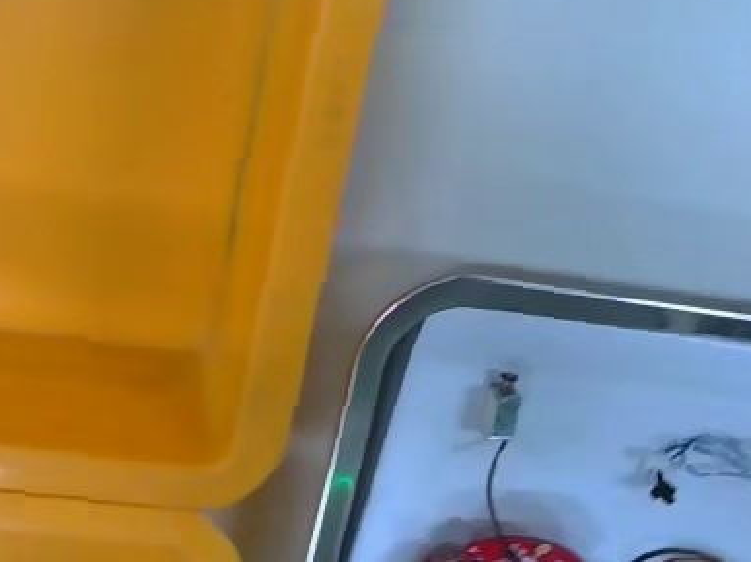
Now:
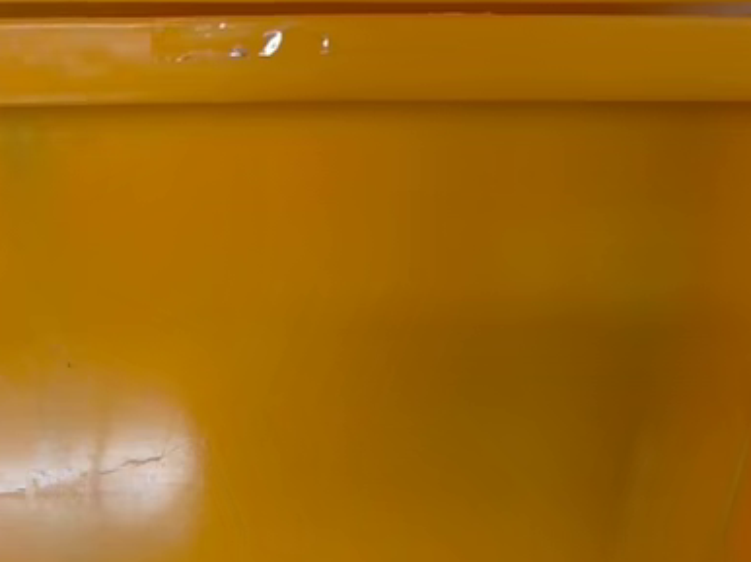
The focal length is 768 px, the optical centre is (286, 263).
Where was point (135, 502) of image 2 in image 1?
out of view
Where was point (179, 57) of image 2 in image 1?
out of view
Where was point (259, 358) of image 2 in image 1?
out of view
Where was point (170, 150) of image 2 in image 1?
out of view
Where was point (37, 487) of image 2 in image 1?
out of view
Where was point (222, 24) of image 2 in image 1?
out of view
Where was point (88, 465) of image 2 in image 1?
out of view
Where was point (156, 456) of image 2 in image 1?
out of view
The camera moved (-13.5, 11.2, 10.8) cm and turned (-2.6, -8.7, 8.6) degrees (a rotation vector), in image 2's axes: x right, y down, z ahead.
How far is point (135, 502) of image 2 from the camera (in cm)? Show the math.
Match in image 1: out of view, so can't triangulate
Depth by eye ≈ 25.0 cm
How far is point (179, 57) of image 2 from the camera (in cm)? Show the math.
Match in image 1: out of view, so can't triangulate
Depth by eye ≈ 13.4 cm
